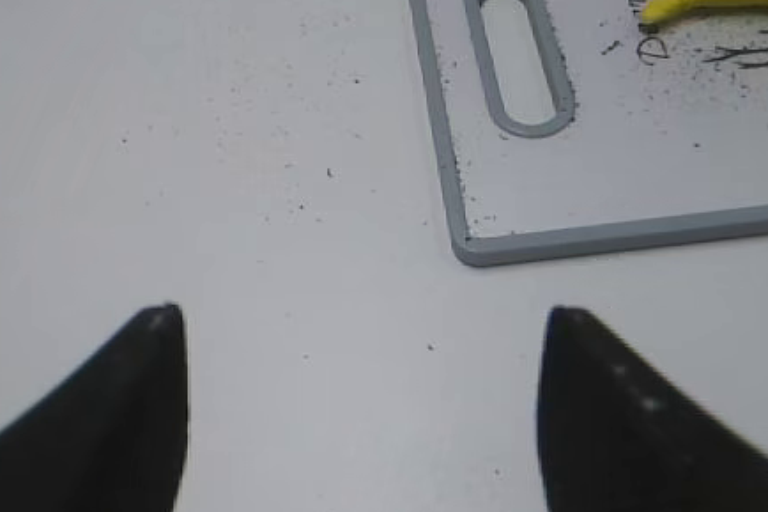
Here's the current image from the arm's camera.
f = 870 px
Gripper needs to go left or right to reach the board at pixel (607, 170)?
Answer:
Right.
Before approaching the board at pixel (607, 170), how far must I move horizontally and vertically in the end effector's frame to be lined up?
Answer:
Right: 11.1 centimetres; down: 7.4 centimetres.
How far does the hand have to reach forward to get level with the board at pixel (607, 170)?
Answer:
~25.5 centimetres.
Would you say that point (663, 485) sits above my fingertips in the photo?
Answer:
No.
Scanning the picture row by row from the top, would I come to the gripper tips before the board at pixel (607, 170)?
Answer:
No.
